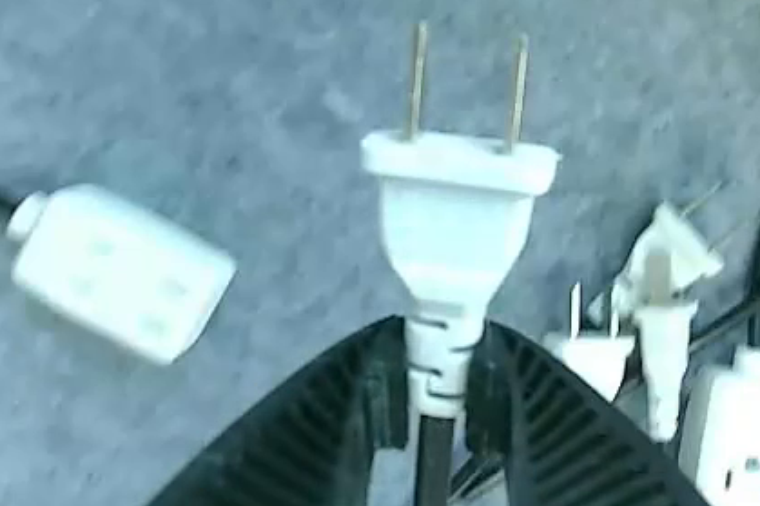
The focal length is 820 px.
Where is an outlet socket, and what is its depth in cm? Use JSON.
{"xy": [122, 276], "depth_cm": 23.5}
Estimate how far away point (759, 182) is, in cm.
24.7
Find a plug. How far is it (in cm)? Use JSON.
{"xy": [448, 200], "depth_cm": 11.6}
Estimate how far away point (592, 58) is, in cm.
24.1
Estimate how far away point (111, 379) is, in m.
0.245
